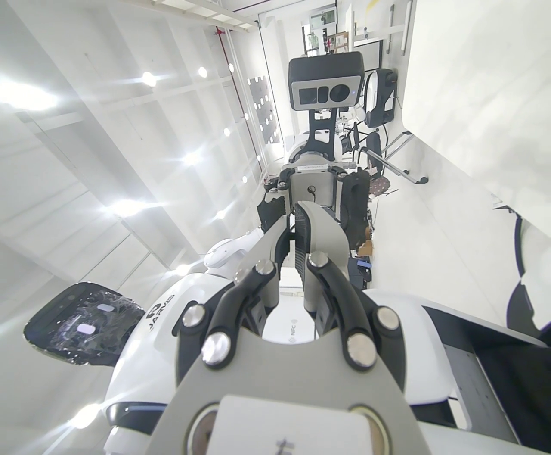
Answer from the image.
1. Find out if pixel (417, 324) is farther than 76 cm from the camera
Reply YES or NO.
NO
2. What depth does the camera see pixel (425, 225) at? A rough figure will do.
187 cm
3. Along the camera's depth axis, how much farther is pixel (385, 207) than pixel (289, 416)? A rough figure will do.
316 cm
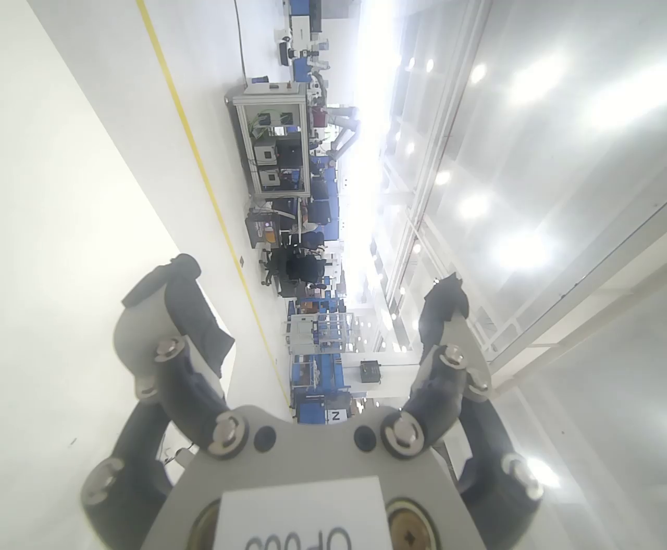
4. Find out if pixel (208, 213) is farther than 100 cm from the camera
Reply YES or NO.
YES
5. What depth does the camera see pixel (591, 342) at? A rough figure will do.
332 cm
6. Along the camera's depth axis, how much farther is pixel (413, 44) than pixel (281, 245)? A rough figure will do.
116 cm
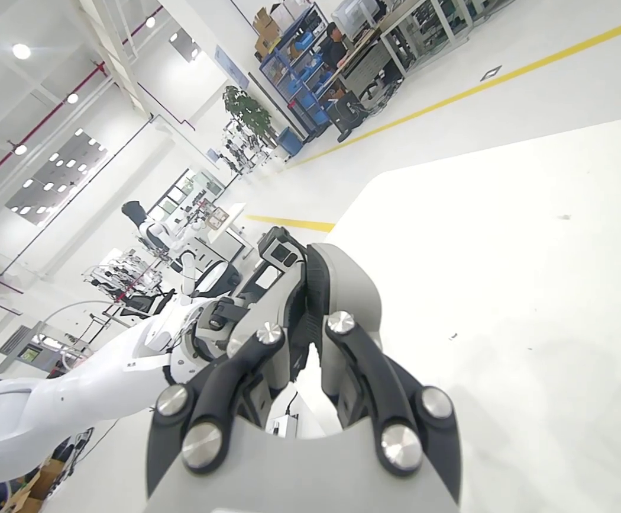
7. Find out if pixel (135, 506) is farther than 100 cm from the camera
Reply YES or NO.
YES
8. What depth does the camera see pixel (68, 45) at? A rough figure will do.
455 cm
